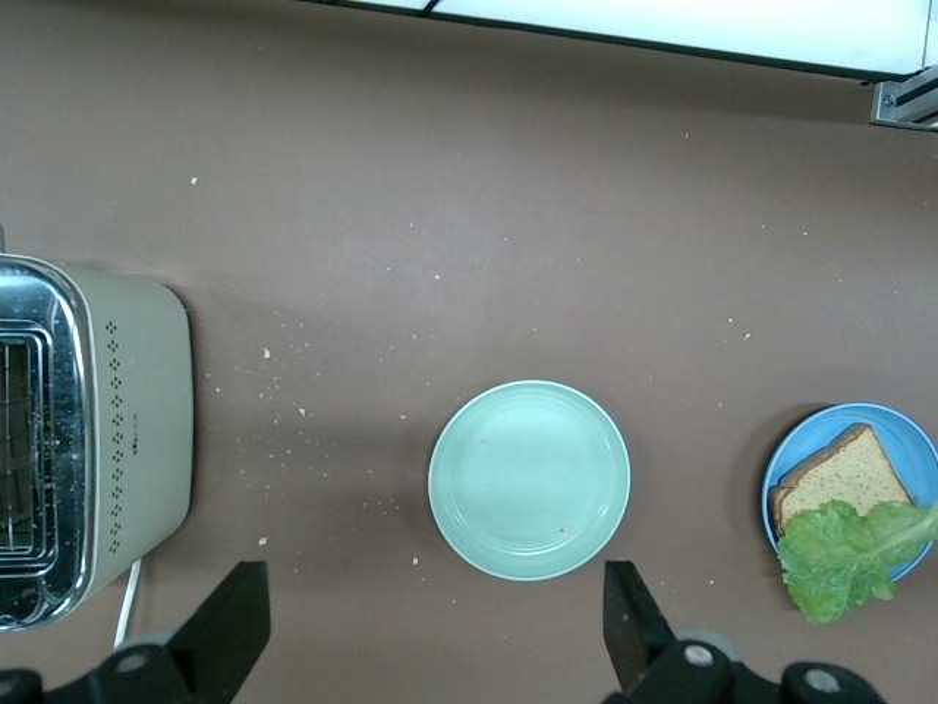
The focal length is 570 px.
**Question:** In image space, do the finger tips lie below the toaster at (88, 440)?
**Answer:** Yes.

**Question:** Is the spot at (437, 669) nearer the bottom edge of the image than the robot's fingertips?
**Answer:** Yes.

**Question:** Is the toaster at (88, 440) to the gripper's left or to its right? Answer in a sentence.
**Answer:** Relative to my fingers, the toaster at (88, 440) is on my left.

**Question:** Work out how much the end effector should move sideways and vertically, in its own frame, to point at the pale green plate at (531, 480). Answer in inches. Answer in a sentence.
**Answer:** It's 2.6 inches to the right and 3.8 inches down in the gripper's frame.

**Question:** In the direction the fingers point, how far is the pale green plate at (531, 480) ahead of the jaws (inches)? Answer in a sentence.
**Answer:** Depth-wise, along the approach, the pale green plate at (531, 480) lies in front of the fingers by 15.7 inches.

